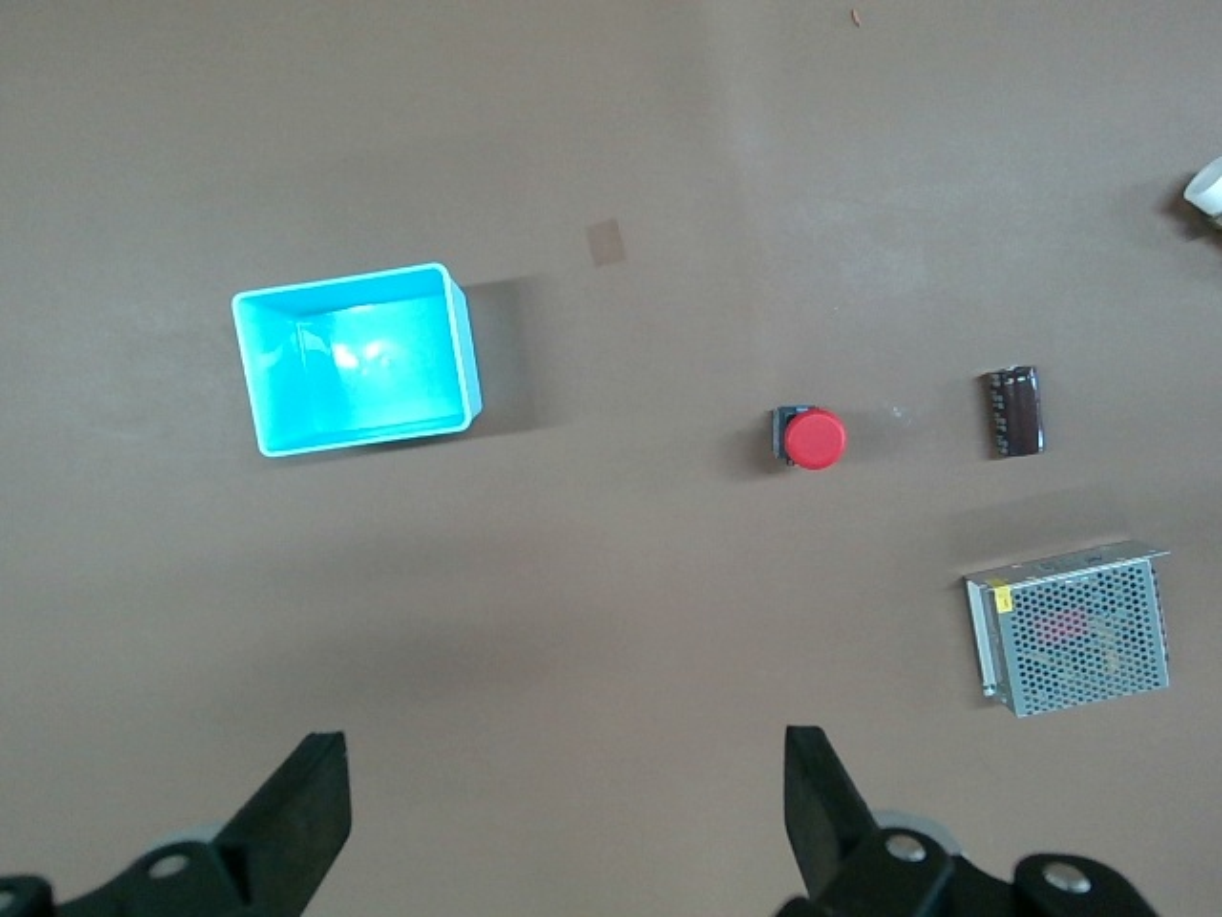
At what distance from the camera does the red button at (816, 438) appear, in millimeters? It's about 470mm away.
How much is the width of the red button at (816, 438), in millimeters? Looks like 38mm.
